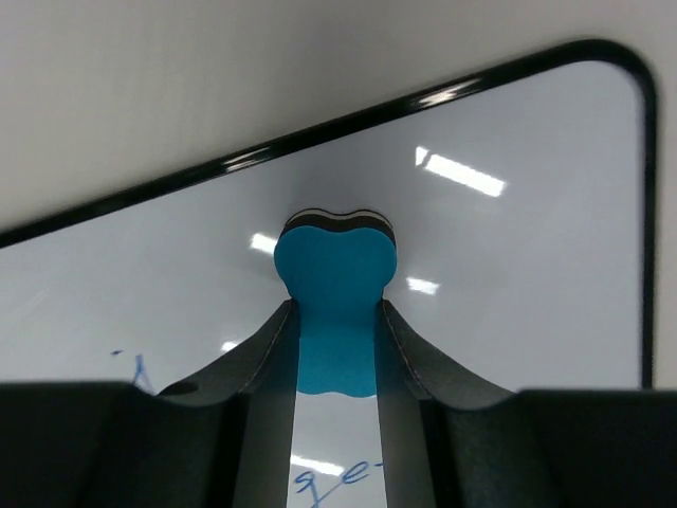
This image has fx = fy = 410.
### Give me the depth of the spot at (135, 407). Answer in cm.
3.5 centimeters

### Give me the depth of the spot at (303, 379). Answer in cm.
15.7 centimeters

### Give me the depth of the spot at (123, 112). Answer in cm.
13.7 centimeters

